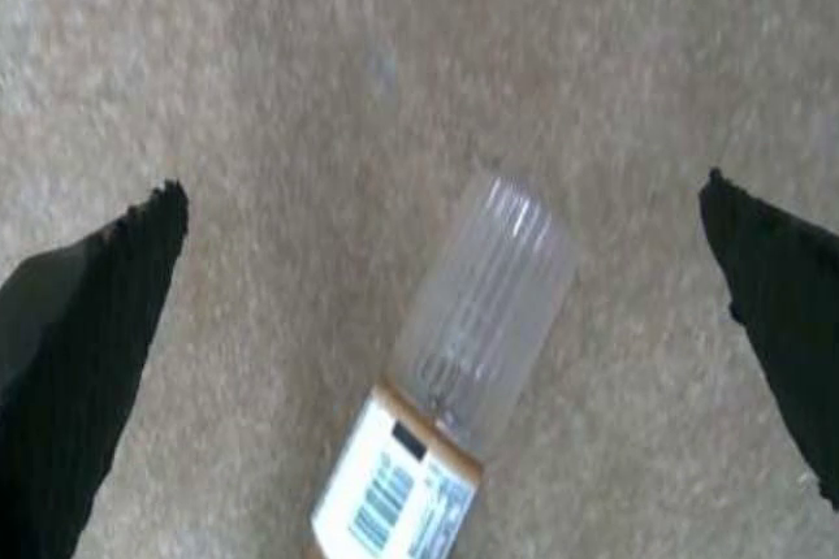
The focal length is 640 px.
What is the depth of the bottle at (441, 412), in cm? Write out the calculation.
Physical span ≈ 5.1 cm
Endpoints: (377, 383), (499, 439)
Span in pixels = √((499 - 377)² + (439 - 383)²) = 134 px
Distance = focal length × physical span / span in pixels = 640 × 5.1 / 134 = 24.4 cm
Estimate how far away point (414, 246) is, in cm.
28.8
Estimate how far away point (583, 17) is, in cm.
30.2
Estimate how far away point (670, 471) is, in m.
0.285
